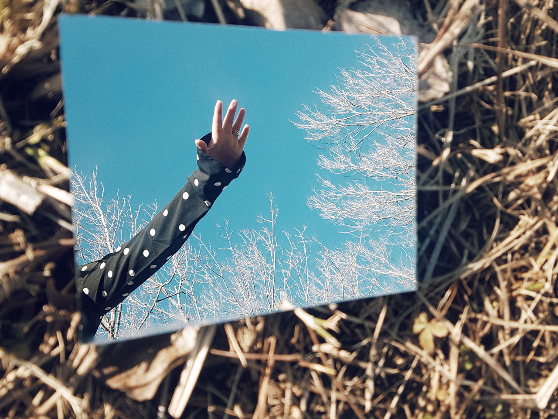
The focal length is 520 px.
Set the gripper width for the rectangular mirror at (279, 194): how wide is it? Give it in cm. Close to 20.0 centimeters.
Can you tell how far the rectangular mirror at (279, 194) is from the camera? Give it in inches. That's 12.6 inches.
